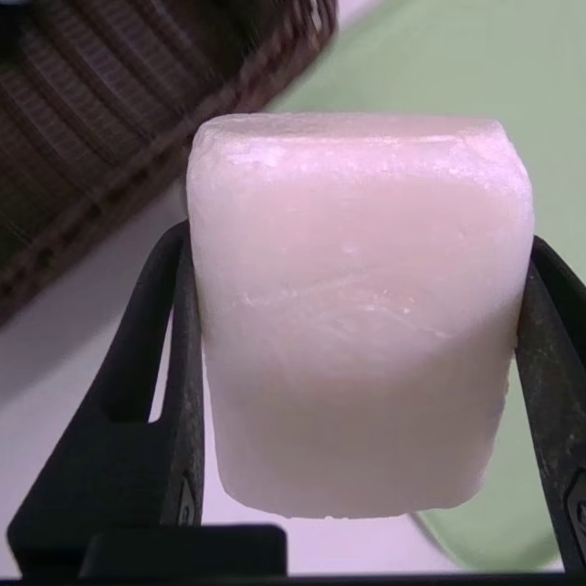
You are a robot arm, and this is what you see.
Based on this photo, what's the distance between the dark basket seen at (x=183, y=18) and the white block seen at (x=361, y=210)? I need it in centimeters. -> ~23.8 cm
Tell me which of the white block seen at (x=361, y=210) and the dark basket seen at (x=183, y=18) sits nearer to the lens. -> The white block
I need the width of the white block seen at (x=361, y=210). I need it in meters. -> ~0.061 m
